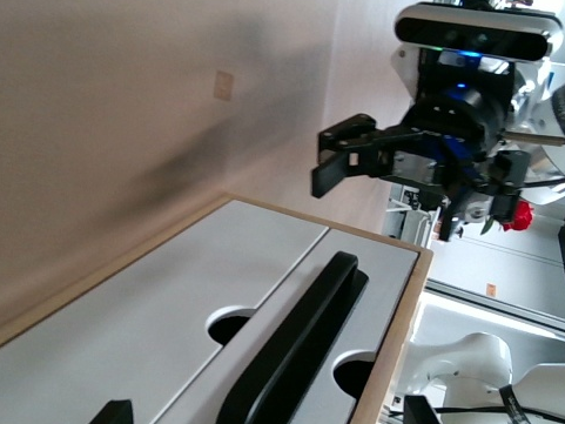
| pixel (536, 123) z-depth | 0.418 m. |
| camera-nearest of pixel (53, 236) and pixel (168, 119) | Pixel (53, 236). |
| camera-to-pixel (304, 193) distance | 0.687 m. |
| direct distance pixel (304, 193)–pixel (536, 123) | 0.342 m. |
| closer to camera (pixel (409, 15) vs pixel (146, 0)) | Pixel (146, 0). |
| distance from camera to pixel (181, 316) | 0.287 m. |
